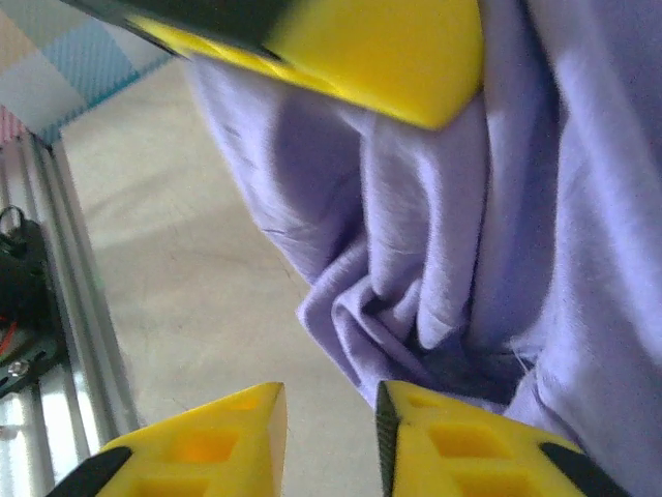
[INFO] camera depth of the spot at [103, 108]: 55.6 cm
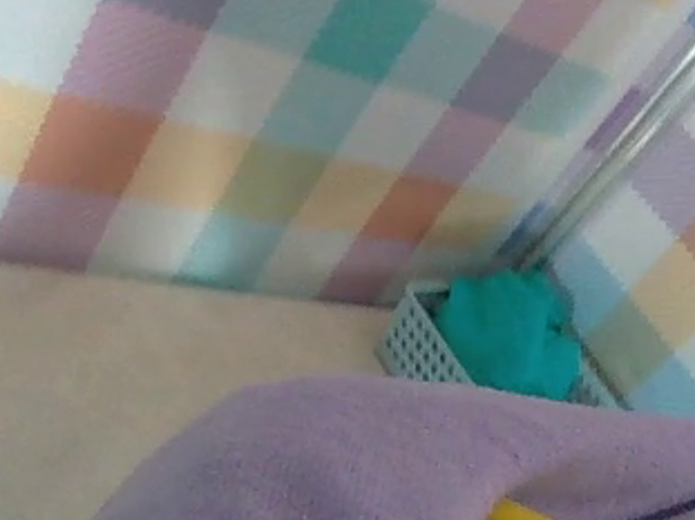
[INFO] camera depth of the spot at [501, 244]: 104.6 cm
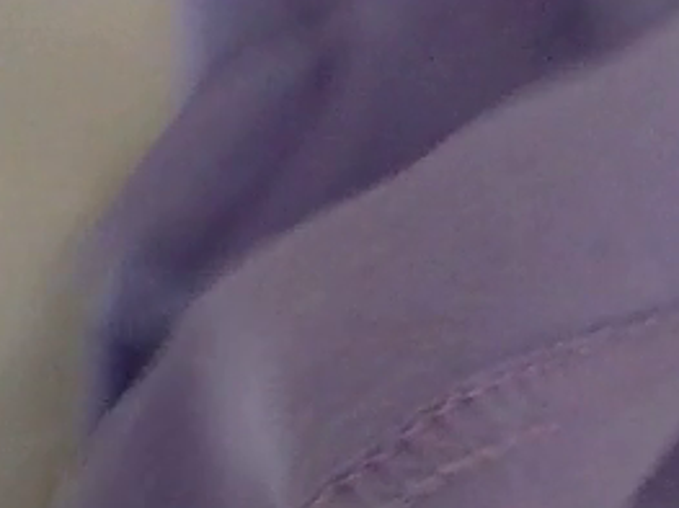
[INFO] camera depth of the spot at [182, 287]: 21.8 cm
